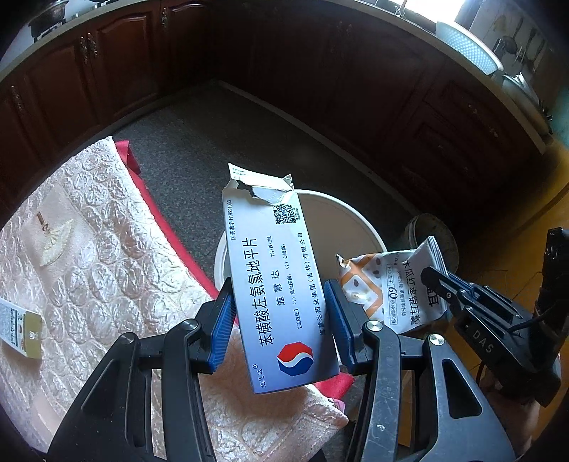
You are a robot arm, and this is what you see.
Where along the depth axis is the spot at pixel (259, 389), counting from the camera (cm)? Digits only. 8
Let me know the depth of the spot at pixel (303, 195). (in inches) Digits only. 14
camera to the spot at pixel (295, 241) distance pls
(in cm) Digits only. 12
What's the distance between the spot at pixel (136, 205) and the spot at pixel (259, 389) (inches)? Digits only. 8
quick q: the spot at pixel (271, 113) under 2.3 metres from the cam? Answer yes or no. Yes.
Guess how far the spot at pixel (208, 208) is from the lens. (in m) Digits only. 0.84
